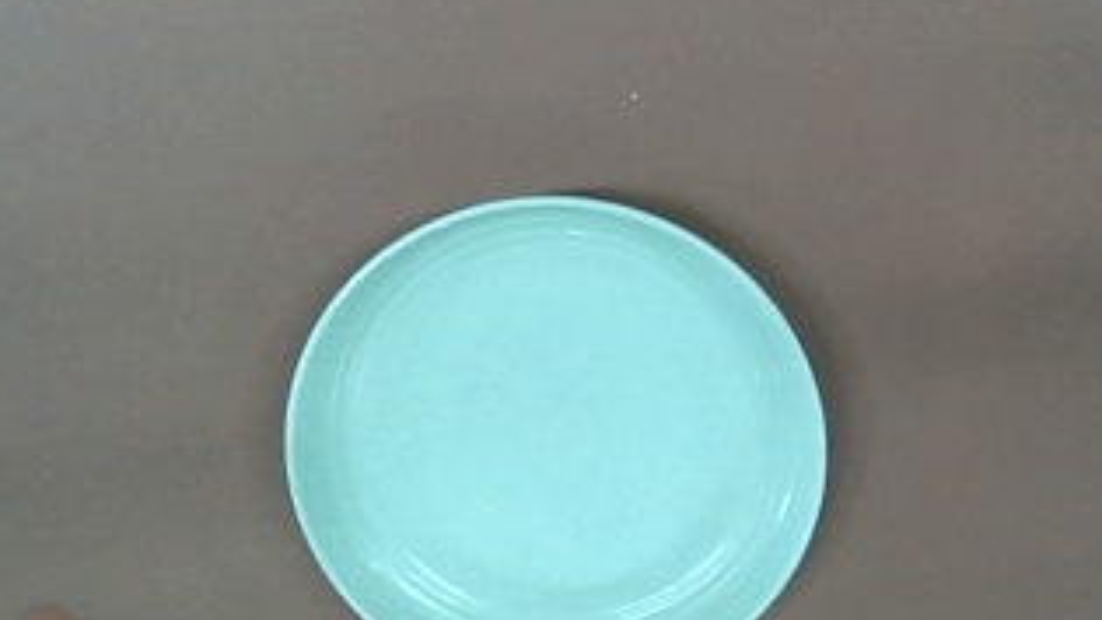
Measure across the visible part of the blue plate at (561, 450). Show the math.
Physical size ≈ 19.7 cm
Edge pixels: (288, 446), (823, 446)
Size in pixels = 823 - 288 = 535 px
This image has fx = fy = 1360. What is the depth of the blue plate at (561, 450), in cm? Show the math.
Depth = focal length × physical size / size in pixels = 1360 × 19.7 / 535 = 50.1 cm
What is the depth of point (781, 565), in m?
0.507
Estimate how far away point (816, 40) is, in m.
0.480
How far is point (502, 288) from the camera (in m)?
0.501
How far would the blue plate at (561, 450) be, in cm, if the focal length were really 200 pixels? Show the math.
Depth = focal length × physical size / size in pixels = 200 × 19.7 / 535 = 7.4 cm
